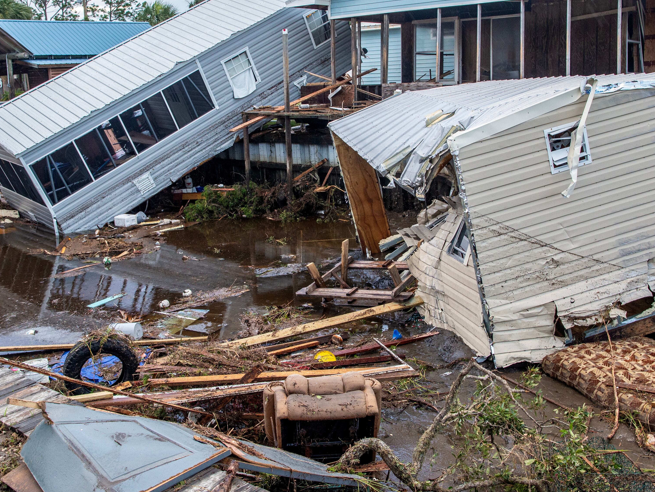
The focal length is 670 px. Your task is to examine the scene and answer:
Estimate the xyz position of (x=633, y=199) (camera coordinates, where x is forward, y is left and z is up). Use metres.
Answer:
(9.06, -4.11, 0.64)

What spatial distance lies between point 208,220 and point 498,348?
1164 cm

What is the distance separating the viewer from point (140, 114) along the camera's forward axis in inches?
727

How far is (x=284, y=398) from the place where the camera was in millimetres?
5921

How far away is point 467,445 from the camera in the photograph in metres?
6.41

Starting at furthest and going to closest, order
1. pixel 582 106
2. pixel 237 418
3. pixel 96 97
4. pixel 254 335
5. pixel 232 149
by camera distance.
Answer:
pixel 232 149 > pixel 96 97 > pixel 254 335 > pixel 582 106 > pixel 237 418

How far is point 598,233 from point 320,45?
1526 centimetres

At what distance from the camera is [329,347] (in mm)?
9719

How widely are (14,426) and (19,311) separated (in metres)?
7.29

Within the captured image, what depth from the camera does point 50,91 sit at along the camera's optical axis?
18.2 metres

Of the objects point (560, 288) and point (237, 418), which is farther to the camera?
point (560, 288)

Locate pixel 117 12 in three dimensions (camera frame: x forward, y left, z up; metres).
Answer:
(55.58, 17.73, 19.75)

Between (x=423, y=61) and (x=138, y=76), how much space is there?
9541 millimetres

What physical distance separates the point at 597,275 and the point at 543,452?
391 cm

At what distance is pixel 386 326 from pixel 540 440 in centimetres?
515

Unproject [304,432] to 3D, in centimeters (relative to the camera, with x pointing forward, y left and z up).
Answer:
(602, 20, -163)

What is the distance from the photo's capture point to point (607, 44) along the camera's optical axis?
16149 mm

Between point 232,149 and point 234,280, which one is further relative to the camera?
point 232,149

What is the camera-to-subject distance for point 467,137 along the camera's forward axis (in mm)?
8062

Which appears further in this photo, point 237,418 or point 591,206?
point 591,206

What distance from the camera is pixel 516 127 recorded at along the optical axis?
8.25 metres

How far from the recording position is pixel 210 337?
10.8m

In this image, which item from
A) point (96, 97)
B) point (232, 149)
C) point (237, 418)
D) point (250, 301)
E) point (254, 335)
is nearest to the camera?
point (237, 418)
